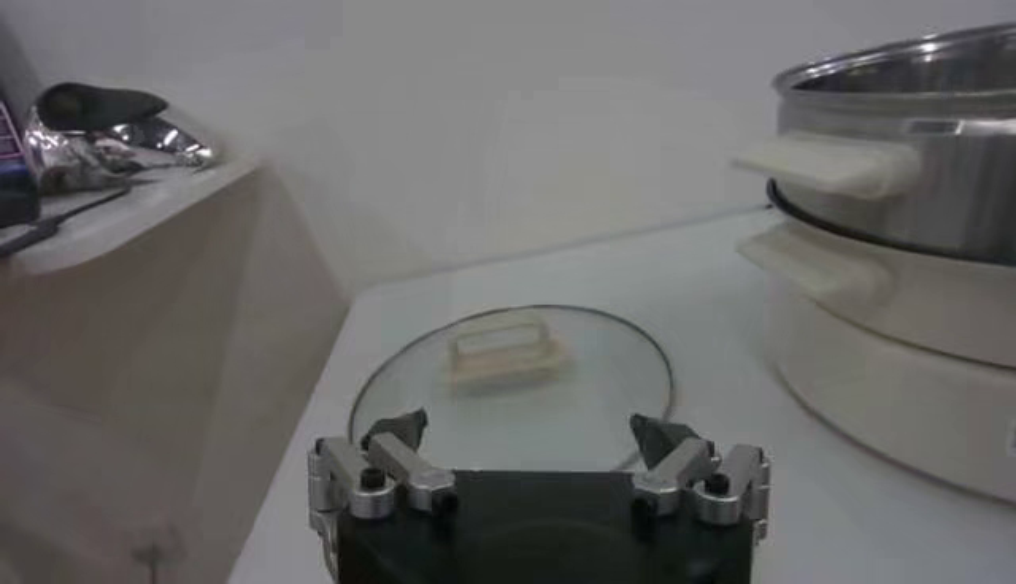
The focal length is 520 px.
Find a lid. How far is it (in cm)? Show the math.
Position in the image: (531, 378)
Edges: (367, 383), (671, 390)
Apparent size = √((671 - 367)² + (390 - 383)²) = 304 px
Physical size ≈ 28.2 cm
Depth = focal length · physical size / apparent size = 520 · 28.2 / 304 = 48.2 cm
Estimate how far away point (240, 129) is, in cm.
63.4
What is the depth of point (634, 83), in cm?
64.1
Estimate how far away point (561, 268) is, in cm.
66.5
